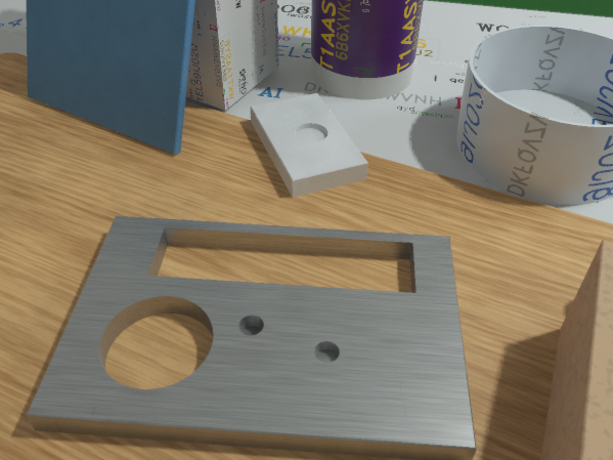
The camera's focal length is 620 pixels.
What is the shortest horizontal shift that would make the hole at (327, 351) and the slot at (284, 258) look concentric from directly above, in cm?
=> 5.0
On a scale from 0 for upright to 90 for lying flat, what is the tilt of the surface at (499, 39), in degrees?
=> 1
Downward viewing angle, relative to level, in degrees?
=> 44
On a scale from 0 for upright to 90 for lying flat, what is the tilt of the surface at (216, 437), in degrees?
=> 0
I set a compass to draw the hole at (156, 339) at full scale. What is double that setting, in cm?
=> 4.2
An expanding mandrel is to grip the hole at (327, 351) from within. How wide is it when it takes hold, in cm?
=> 0.9
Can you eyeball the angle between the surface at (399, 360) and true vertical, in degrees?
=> 90
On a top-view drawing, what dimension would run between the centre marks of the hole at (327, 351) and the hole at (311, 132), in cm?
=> 13.9
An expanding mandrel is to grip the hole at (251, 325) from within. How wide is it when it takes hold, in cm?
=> 1.0
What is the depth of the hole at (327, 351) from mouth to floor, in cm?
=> 0.5
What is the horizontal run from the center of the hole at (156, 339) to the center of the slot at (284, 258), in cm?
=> 6.3
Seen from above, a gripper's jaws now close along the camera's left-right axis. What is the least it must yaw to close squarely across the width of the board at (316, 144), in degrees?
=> 21
